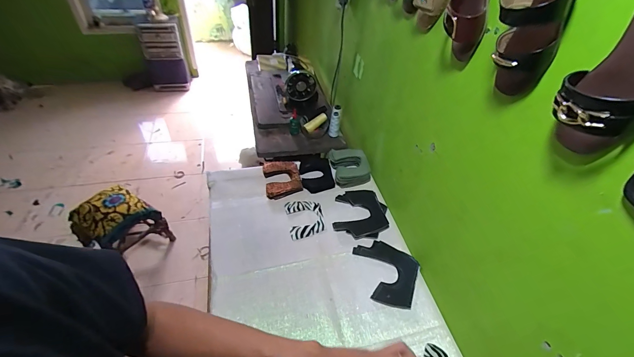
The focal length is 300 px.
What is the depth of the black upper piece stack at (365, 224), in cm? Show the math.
Opposite edges: (332, 223), (389, 223)
Actual size ~ 19.1 cm
Size in the image = 389 - 332 = 57 px
Depth = focal length * actual size / size in the image = 300 * 19.1 / 57 = 100.5 cm
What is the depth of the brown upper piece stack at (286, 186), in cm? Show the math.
Opposite edges: (265, 187), (302, 187)
Actual size ~ 13.7 cm
Size in the image = 302 - 265 = 37 px
Depth = focal length * actual size / size in the image = 300 * 13.7 / 37 = 111.1 cm
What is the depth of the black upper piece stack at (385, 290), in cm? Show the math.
Opposite edges: (384, 242), (384, 305)
Actual size ~ 18.3 cm
Size in the image = 305 - 242 = 63 px
Depth = focal length * actual size / size in the image = 300 * 18.3 / 63 = 87.1 cm
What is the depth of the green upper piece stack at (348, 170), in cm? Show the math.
Opposite edges: (331, 166), (370, 166)
Actual size ~ 14.8 cm
Size in the image = 370 - 331 = 39 px
Depth = focal length * actual size / size in the image = 300 * 14.8 / 39 = 113.8 cm
